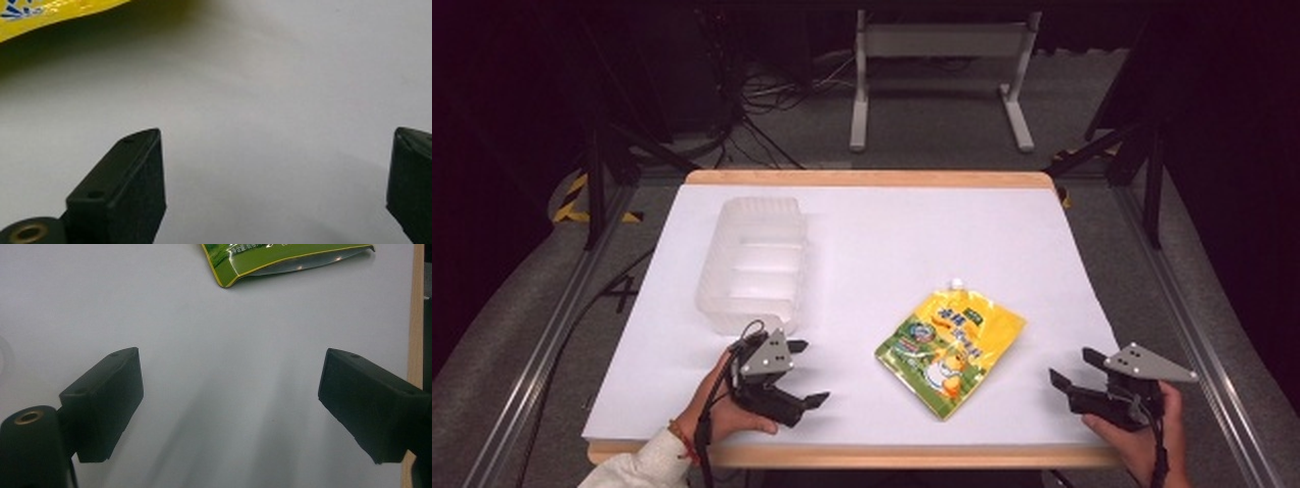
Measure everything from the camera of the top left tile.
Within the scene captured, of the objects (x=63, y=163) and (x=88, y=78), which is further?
(x=88, y=78)

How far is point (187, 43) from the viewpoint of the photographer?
0.607 feet

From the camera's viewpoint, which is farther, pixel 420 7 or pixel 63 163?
pixel 420 7

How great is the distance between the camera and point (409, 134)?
88mm

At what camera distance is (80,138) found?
152mm

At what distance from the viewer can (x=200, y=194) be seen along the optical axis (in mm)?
135

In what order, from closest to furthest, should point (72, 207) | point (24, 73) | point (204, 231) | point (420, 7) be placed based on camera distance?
point (72, 207) < point (204, 231) < point (24, 73) < point (420, 7)

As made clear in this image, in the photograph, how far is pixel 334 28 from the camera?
0.623ft

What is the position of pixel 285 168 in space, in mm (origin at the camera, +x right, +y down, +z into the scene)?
(27, 18, 140)

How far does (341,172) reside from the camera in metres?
0.138

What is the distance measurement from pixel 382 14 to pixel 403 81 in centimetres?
5.1

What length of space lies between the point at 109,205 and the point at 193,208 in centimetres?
6.8

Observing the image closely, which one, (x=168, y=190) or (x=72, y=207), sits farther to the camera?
(x=168, y=190)

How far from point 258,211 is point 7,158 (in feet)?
0.322

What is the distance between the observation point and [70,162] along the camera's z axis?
145 millimetres

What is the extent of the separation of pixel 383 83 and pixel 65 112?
0.465 feet

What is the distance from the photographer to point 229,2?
0.672 ft

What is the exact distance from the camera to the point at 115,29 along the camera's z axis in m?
0.193

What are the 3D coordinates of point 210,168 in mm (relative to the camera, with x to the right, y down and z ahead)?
(-2, 18, 141)

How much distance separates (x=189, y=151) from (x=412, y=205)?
0.280 ft

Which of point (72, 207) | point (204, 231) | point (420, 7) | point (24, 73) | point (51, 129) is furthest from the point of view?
point (420, 7)

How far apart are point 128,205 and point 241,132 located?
8.3cm

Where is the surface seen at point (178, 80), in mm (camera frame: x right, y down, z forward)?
(-17, -19, 170)
